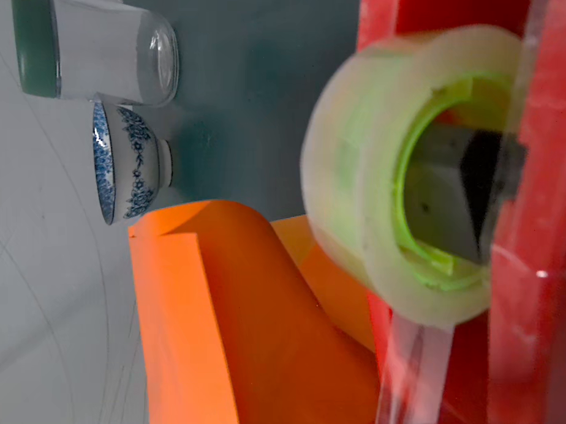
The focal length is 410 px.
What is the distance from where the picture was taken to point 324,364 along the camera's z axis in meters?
0.139

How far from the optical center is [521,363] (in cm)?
5.8

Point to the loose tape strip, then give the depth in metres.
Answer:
[411,382], 0.085 metres

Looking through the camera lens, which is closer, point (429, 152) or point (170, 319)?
point (429, 152)

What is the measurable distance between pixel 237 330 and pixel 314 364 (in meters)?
0.028

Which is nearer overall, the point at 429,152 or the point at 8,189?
the point at 429,152

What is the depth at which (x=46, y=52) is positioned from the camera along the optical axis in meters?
0.403

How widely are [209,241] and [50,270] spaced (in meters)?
0.622

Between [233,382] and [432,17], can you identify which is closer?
[432,17]

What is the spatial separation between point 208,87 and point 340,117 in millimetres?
342

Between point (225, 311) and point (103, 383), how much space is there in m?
0.678

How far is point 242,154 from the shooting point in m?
0.329

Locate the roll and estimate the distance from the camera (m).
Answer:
[379,178], 0.059 m

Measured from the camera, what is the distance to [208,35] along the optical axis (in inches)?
14.96

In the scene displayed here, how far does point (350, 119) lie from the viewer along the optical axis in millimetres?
63

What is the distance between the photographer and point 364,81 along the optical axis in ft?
0.208

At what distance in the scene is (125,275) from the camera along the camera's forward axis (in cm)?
72.0

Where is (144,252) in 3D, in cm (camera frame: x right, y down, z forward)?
(-4.6, 1.4, 16.8)

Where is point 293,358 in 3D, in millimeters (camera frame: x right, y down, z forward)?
(4, 45, 137)
